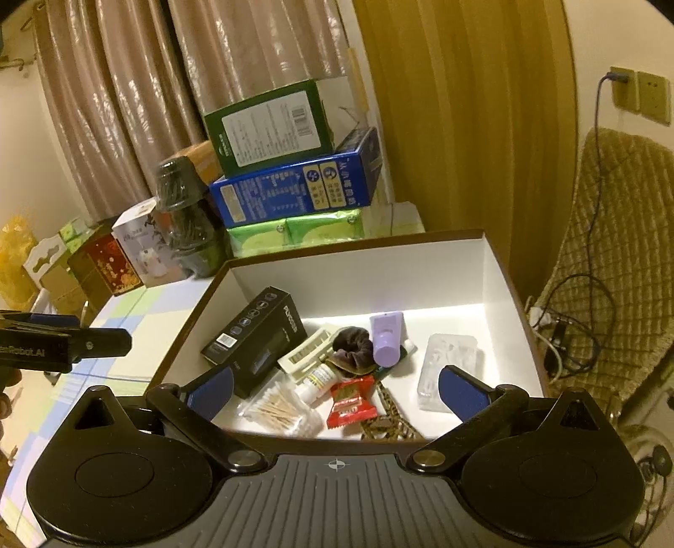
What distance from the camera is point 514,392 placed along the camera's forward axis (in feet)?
0.26

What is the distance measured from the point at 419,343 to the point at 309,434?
0.552 feet

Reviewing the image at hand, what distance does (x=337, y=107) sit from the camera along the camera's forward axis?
461mm

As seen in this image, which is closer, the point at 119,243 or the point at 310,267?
the point at 310,267

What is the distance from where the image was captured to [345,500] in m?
0.05

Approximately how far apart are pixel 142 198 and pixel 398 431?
174.7 cm

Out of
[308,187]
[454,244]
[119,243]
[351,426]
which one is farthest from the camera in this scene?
[119,243]

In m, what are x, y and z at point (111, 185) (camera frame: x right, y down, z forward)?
(-1.357, -0.651, 1.478)

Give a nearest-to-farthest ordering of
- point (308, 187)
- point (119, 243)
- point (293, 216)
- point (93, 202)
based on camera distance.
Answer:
point (308, 187) → point (293, 216) → point (119, 243) → point (93, 202)

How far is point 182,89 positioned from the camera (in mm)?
1149

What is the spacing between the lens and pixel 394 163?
62.9 cm

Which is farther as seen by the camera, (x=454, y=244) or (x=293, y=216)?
(x=293, y=216)

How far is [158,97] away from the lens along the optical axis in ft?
3.75

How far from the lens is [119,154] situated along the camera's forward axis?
1.30 meters

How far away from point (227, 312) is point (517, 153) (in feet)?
2.24

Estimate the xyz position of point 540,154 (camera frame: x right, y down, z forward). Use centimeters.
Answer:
(48.5, -32.7, 57.8)

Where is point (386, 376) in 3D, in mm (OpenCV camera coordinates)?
(58, 94, 347)

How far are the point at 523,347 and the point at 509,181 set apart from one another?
576 mm

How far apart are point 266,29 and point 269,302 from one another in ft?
4.41

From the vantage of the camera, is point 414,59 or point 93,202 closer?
point 414,59

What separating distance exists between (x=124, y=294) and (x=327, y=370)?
631 millimetres

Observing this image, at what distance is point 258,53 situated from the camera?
1098mm

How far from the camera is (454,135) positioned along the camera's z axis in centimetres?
57.7
